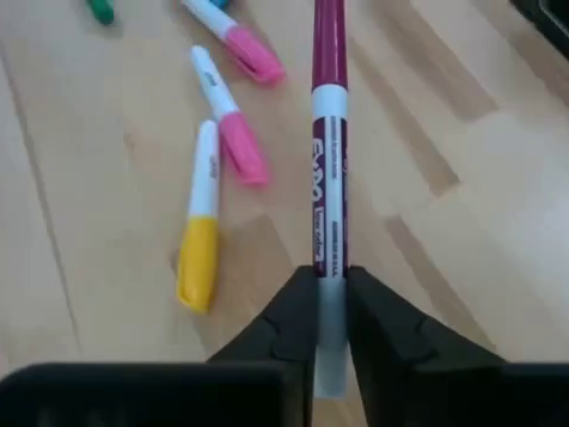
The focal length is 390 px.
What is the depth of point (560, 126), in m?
0.192
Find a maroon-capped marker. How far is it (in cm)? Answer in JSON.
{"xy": [331, 81], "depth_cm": 11.3}
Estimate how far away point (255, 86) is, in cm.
19.9
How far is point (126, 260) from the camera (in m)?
0.163
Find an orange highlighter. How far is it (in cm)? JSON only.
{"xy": [197, 261], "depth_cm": 15.3}
